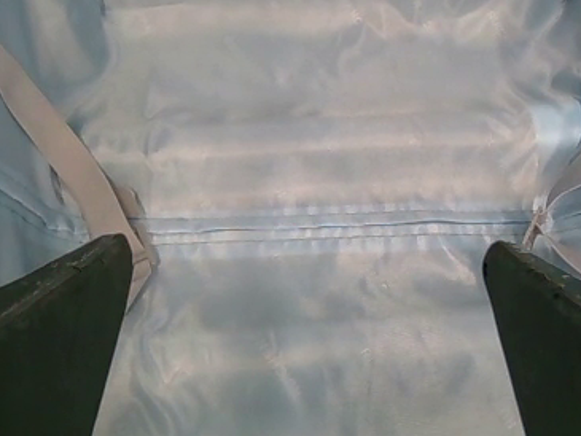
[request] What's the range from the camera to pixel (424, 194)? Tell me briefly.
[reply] Pixel (424, 194) lies at roughly 0.402m from the camera.
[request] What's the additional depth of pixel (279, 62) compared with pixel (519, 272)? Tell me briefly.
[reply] Behind pixel (519, 272), at a greater camera distance, sits pixel (279, 62), by 0.310m.
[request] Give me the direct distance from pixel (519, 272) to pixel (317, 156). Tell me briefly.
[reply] From pixel (519, 272) to pixel (317, 156) it is 0.287m.
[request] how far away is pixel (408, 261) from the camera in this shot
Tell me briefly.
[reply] Pixel (408, 261) sits 0.387m from the camera.
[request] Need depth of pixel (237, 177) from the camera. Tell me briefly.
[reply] Pixel (237, 177) appears at a camera distance of 0.406m.
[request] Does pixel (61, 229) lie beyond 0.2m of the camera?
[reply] yes
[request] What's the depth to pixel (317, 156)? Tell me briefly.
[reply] From where the picture was taken, pixel (317, 156) is about 0.411m away.
